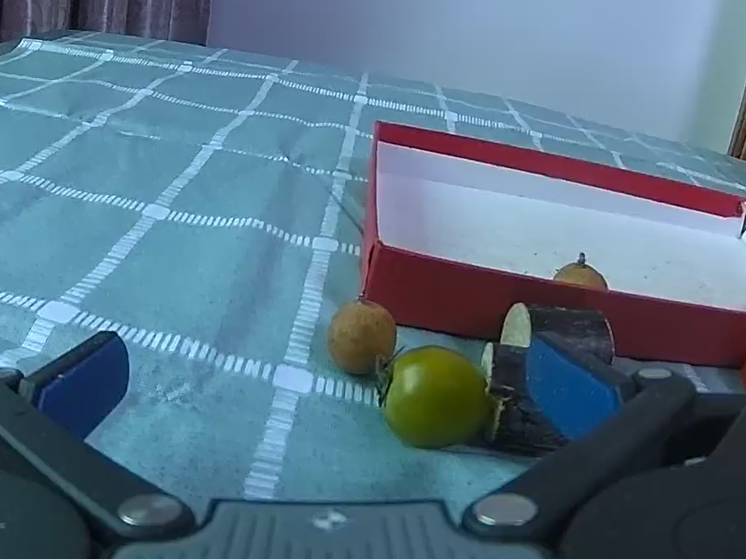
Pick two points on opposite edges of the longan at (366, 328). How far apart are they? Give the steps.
Actual size ≈ 2.6 cm
Edges: (344, 372), (379, 304)
Apparent size = √((379 - 344)² + (372 - 304)²) = 76 px
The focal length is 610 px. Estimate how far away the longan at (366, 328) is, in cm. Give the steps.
Distance = focal length · actual size / apparent size = 610 · 2.6 / 76 = 20.9 cm
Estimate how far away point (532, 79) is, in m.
1.164
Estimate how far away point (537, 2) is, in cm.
111.5
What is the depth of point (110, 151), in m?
0.355
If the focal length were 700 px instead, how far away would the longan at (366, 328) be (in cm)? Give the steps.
Distance = focal length · actual size / apparent size = 700 · 2.6 / 76 = 23.9 cm
